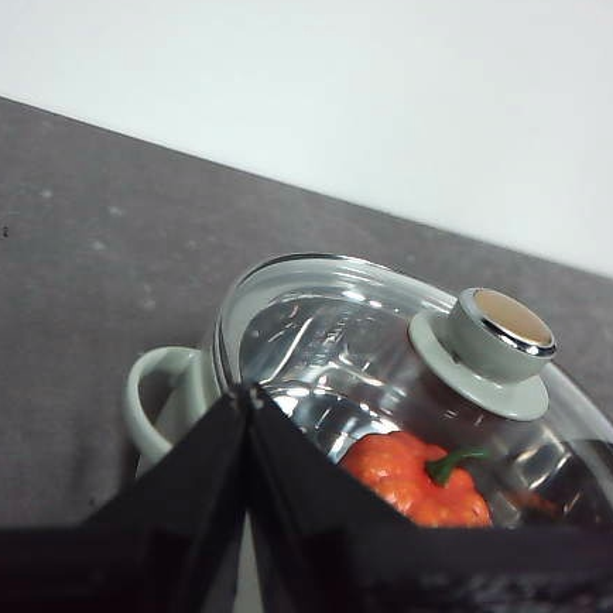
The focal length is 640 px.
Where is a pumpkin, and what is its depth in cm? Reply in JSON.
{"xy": [414, 478], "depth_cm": 31.6}
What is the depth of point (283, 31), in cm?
75.4
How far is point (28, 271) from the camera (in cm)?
49.9
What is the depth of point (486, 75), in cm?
82.9
